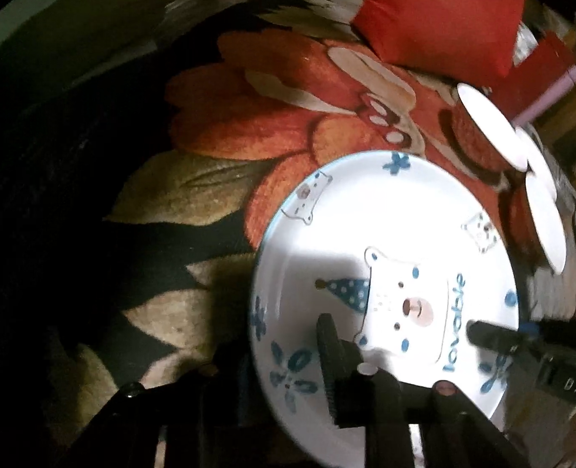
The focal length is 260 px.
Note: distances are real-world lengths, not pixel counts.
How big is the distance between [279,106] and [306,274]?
134 millimetres

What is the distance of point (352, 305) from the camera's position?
0.130 metres

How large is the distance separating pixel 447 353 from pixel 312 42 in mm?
329

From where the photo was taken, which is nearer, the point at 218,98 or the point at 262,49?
the point at 218,98

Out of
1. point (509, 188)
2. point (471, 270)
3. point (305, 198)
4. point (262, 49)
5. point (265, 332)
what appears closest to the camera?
point (265, 332)

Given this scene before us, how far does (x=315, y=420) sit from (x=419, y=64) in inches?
15.43

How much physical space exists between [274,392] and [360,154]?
12.1 cm

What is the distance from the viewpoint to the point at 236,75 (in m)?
0.191

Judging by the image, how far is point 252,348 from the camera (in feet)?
0.283

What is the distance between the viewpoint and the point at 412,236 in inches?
5.97

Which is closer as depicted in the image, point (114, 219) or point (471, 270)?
point (114, 219)

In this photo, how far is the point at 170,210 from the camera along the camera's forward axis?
138 millimetres

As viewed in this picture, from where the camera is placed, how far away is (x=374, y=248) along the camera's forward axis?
143mm

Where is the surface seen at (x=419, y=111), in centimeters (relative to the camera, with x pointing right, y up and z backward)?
(14.2, 13.7, -23.6)

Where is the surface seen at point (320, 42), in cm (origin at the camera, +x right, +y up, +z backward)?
(3.7, 22.9, -24.7)

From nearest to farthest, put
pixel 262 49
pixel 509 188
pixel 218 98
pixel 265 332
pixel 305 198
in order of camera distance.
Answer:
pixel 265 332 → pixel 305 198 → pixel 218 98 → pixel 262 49 → pixel 509 188

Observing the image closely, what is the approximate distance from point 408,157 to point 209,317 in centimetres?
14.5

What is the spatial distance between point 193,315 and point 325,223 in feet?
0.273

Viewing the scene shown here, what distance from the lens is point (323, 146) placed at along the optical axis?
180 millimetres

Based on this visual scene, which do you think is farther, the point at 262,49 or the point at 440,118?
the point at 440,118

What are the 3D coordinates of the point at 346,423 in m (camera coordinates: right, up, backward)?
(0.019, -0.060, -0.065)

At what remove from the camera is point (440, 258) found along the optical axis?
0.504ft

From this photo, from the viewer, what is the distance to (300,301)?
12.1cm
